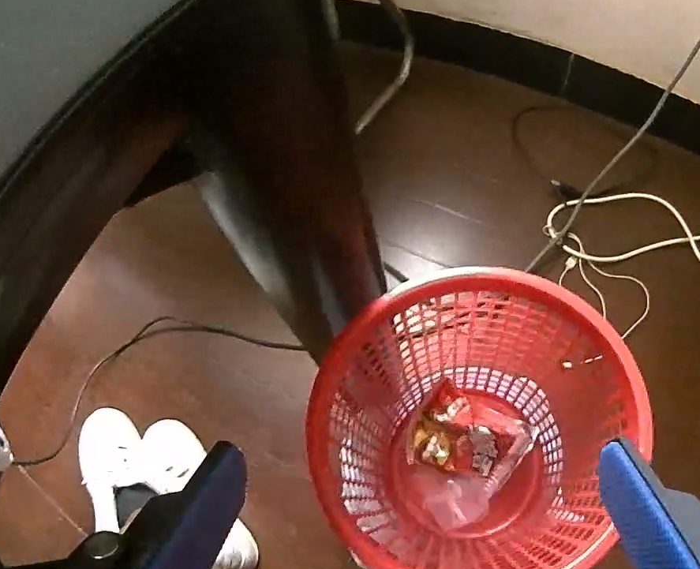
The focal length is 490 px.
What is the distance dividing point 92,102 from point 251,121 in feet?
0.299

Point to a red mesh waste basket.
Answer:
(581, 353)

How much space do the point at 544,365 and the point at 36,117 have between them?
349mm

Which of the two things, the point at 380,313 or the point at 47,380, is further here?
the point at 47,380

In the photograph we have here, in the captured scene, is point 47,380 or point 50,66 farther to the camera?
point 47,380

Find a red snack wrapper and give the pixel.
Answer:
(458, 436)

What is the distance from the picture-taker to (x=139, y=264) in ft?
2.914

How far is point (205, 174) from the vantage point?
0.209m

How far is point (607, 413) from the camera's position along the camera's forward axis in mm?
286

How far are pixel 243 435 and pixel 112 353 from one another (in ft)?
1.003

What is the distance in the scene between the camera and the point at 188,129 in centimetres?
17.8

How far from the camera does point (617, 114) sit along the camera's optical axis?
88.1 cm

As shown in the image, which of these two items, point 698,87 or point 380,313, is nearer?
point 380,313

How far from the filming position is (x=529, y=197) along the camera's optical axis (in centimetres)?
82.6

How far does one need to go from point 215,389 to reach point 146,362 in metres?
0.148

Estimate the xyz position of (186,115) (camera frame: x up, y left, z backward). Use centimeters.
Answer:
(6.3, 6.3, -16.9)

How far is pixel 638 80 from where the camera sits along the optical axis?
788 mm

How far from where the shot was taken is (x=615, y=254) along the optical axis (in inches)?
29.34

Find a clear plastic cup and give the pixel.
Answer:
[458,503]

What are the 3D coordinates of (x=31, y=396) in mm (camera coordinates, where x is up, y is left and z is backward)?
(-202, 634, -790)
